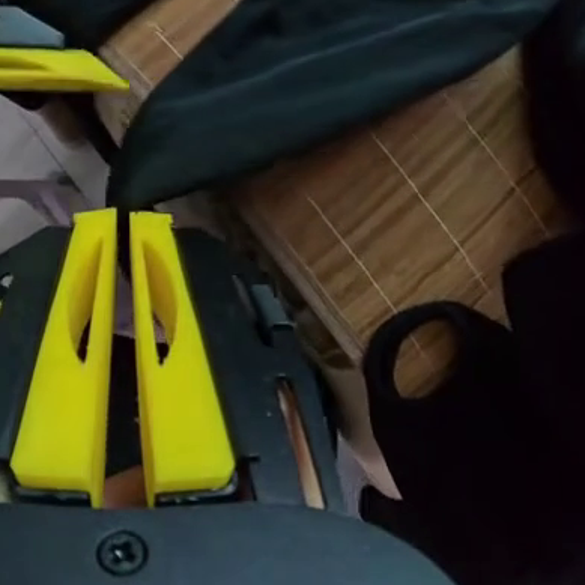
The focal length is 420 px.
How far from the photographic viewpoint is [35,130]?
81.6 centimetres

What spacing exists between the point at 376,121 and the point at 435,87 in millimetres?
49

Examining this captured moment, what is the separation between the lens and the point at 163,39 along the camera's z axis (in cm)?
27.7

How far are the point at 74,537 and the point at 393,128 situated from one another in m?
0.310

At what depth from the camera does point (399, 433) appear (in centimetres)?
30.1

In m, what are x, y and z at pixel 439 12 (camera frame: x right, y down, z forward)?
(0.127, -0.196, 0.274)

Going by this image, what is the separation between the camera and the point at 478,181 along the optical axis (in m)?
0.305

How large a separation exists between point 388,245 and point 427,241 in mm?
30

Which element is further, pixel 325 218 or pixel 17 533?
pixel 325 218

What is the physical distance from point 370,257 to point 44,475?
0.889ft

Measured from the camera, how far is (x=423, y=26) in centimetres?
27.3

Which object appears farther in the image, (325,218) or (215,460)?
(325,218)

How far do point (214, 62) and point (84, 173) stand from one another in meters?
0.696

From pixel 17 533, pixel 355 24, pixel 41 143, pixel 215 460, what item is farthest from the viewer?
pixel 41 143

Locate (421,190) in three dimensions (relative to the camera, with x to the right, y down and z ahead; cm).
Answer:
(9.6, -7.0, 30.3)

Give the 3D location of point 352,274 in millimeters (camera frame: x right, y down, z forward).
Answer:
(43, -12, 304)

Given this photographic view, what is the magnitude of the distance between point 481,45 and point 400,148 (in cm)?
10.2

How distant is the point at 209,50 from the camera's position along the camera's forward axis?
27.0cm

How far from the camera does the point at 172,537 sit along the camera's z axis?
0.163ft

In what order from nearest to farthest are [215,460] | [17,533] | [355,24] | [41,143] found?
[17,533] < [215,460] < [355,24] < [41,143]

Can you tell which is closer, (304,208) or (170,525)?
(170,525)

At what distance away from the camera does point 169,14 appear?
0.275 meters

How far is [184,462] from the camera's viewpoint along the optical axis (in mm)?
65
